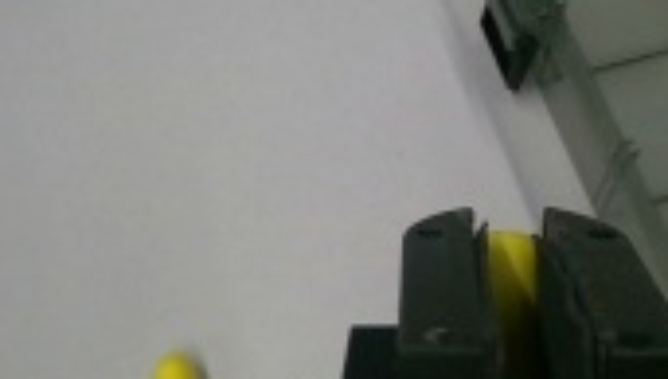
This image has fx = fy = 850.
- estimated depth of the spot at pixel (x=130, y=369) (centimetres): 24
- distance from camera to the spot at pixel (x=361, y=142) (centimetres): 26
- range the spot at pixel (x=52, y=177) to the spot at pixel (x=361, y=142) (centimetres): 9
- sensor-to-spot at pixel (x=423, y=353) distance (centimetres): 7
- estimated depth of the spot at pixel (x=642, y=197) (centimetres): 20
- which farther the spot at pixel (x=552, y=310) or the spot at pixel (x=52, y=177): spot at pixel (x=52, y=177)
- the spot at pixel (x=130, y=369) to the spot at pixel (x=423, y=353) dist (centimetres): 18
